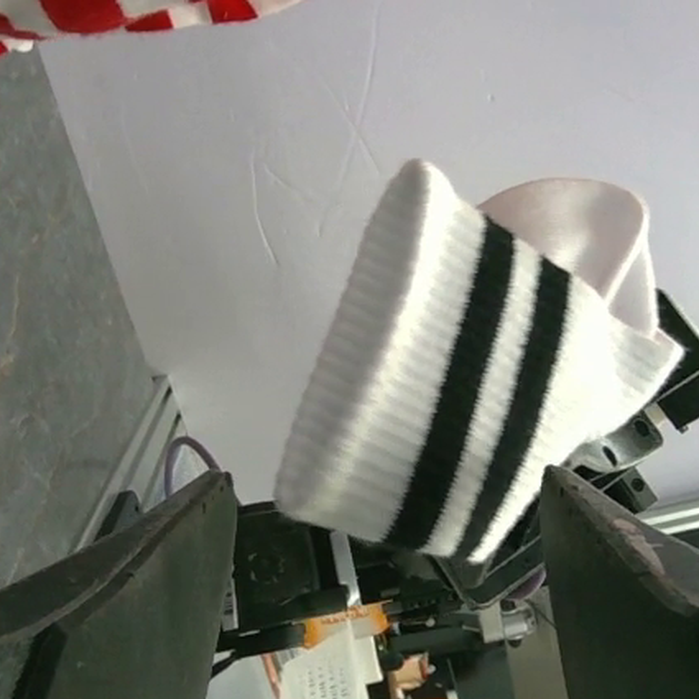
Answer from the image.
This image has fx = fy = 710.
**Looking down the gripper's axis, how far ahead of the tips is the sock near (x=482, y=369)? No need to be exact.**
About 15 millimetres, forward only.

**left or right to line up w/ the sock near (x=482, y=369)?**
Right, that's it.

